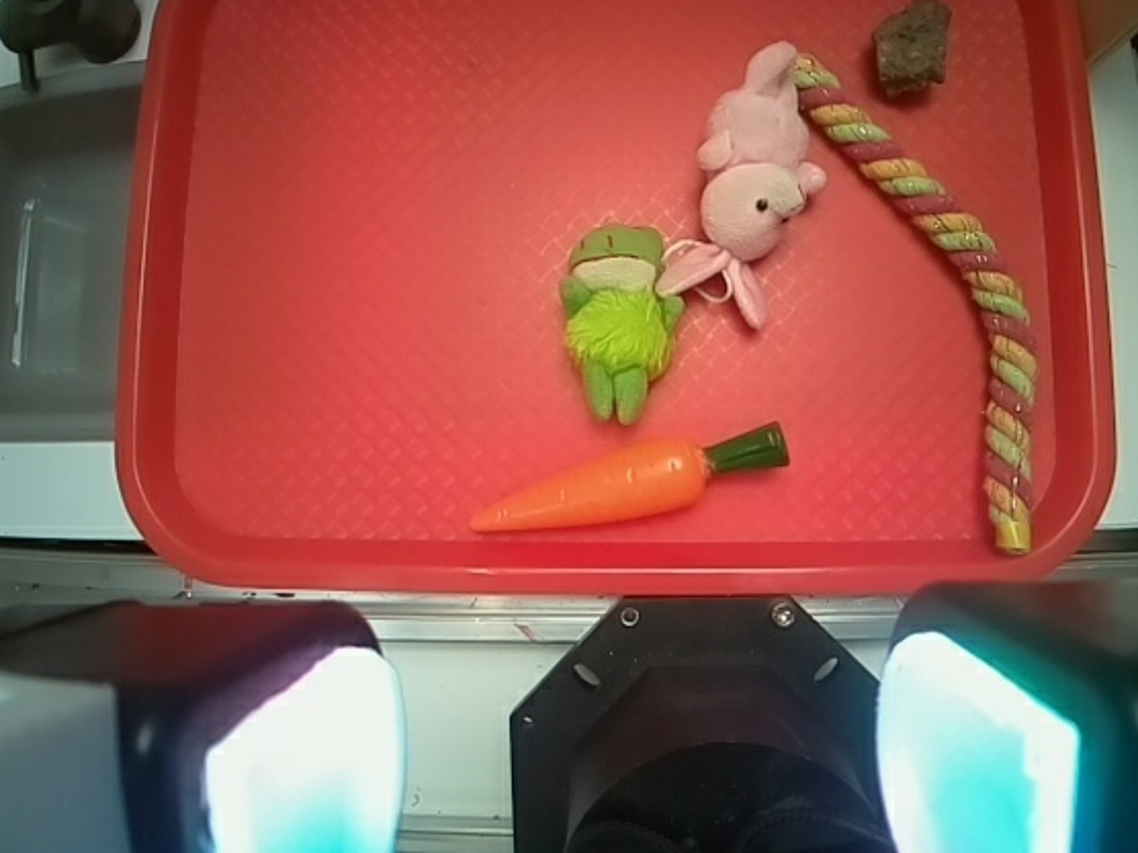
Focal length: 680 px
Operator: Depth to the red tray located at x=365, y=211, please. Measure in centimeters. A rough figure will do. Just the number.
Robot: 29
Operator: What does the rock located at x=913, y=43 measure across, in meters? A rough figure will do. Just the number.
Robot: 0.03
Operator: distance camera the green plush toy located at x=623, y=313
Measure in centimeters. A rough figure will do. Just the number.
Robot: 25
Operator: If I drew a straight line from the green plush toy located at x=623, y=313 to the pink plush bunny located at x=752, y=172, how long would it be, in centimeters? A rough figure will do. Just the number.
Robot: 8
